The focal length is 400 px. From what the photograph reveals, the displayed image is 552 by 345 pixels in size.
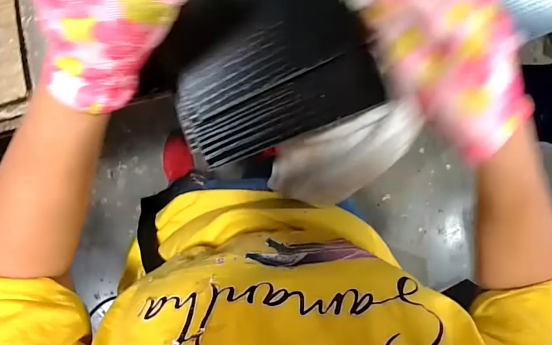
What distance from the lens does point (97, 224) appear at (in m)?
1.19

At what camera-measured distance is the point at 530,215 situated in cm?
26.2

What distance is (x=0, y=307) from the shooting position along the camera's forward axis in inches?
8.15

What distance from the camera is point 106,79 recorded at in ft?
0.57

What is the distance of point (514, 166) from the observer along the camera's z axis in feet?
0.77

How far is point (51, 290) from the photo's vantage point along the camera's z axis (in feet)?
0.80
